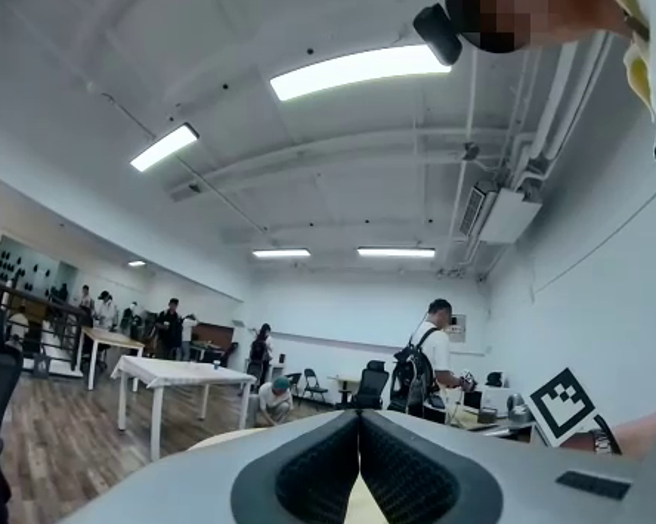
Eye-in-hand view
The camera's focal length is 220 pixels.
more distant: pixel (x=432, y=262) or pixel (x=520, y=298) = pixel (x=432, y=262)
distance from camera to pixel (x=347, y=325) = 554 centimetres
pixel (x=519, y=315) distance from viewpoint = 283 centimetres
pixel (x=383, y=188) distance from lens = 368 centimetres
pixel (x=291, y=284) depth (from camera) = 666 centimetres
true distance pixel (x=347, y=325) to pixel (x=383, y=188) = 348 centimetres
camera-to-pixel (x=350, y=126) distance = 291 centimetres
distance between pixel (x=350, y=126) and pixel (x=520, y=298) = 378 centimetres
